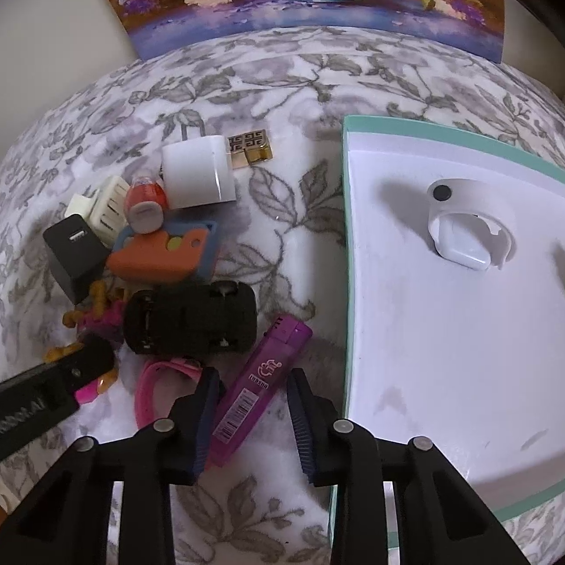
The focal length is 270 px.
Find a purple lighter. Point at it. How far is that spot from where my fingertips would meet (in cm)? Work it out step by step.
Where the fingertips would meet: pixel (252, 378), depth ≈ 12.9 cm
Purple lighter: pixel (261, 383), depth ≈ 12.1 cm
Forward = object depth - fingertip depth = 12.1 - 12.9 = -0.8 cm
Right of the fingertips ≈ 0.4 cm
Down from the fingertips ≈ 0.0 cm
Distance = sqrt(forward^2 + right^2 + down^2) = sqrt((-0.8)^2 + 0.4^2 + 0.0^2) = 0.9 cm
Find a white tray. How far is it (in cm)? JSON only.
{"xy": [443, 368], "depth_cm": 11.2}
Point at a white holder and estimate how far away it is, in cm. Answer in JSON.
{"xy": [469, 227], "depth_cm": 10.9}
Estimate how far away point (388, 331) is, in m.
0.124
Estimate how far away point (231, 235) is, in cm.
16.1
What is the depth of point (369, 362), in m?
0.124
